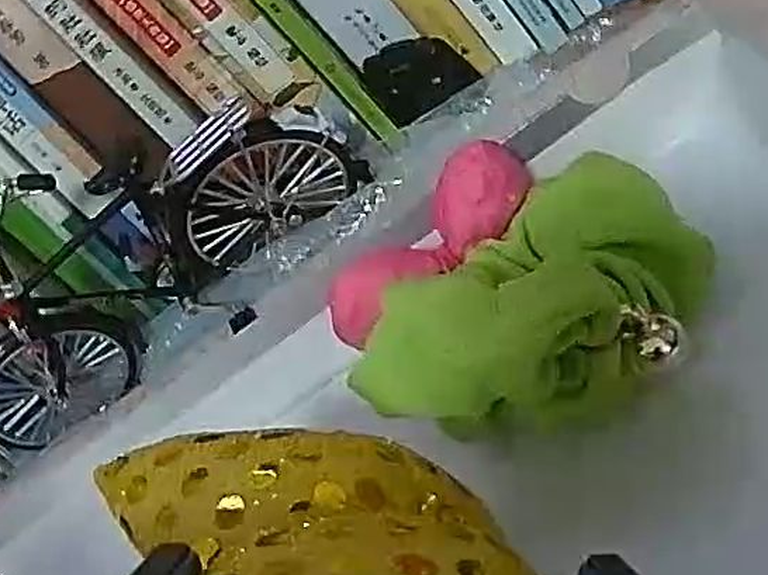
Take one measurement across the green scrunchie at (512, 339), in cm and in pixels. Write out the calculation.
True span ≈ 4.9 cm
Edge pixels: (483, 244), (601, 418)
Span in the image = √((601 − 483)² + (418 − 244)²) = 210 px
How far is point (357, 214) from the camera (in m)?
0.370
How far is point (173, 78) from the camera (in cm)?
38.3
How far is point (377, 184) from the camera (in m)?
0.377
